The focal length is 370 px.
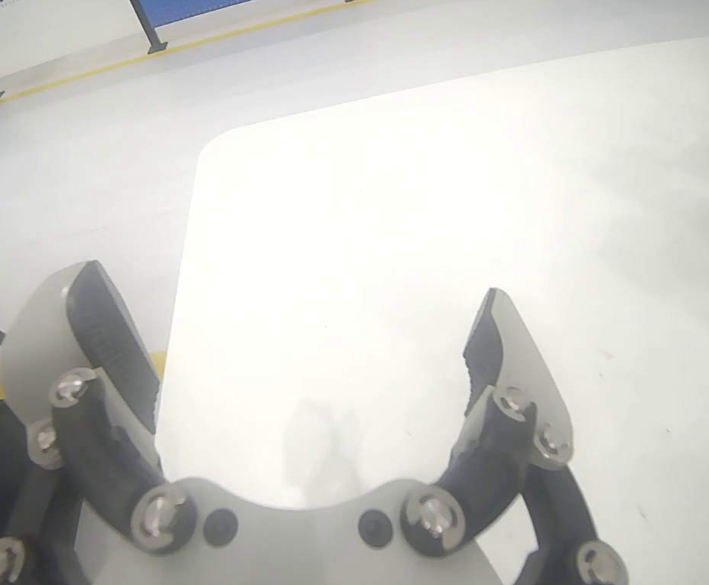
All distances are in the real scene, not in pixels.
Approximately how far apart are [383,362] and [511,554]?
124mm

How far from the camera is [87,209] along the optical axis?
5.237ft

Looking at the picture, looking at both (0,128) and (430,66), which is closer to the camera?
(430,66)

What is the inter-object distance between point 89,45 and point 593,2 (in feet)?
10.957

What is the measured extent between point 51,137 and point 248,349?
8.984 feet

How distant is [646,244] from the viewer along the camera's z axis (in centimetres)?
29.7

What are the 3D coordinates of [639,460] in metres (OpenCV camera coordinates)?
(0.158, 0.093, 0.218)

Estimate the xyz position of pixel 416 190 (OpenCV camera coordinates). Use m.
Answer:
(0.059, -0.097, 0.354)

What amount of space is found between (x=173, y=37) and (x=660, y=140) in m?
3.219

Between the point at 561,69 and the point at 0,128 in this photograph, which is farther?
the point at 0,128

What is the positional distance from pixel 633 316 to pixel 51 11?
354.2cm

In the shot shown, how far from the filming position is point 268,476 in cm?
22.9

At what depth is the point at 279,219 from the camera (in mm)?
354

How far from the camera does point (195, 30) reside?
8.128 ft

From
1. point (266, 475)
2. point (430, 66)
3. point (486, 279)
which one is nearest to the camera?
point (266, 475)

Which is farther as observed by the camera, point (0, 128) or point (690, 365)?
point (0, 128)

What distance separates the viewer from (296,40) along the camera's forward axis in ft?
7.450

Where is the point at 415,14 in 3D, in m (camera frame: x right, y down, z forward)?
(0.396, -1.755, 2.246)

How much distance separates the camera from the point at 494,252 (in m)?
0.307

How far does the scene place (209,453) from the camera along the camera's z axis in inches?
9.40

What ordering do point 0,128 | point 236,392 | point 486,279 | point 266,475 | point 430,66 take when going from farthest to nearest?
point 0,128 → point 430,66 → point 486,279 → point 236,392 → point 266,475

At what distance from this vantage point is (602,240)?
30.3cm

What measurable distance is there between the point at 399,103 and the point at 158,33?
3013mm
